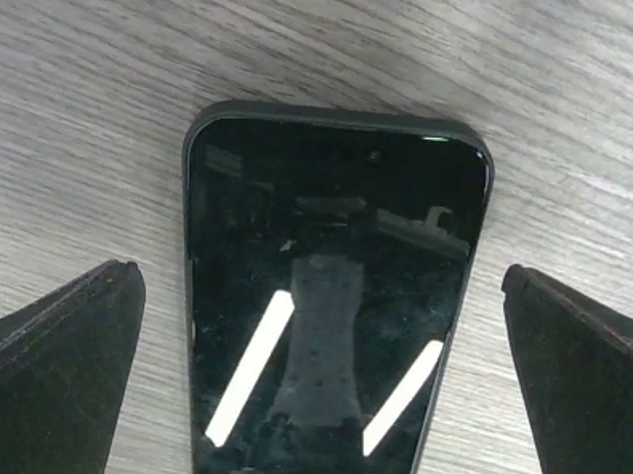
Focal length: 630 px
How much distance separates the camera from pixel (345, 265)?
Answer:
157 mm
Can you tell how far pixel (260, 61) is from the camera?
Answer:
139 mm
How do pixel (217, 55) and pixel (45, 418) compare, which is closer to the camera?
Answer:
pixel (45, 418)
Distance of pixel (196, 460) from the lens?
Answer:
202 mm
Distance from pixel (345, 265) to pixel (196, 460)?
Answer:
89 mm
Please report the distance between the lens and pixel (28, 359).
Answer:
94 mm
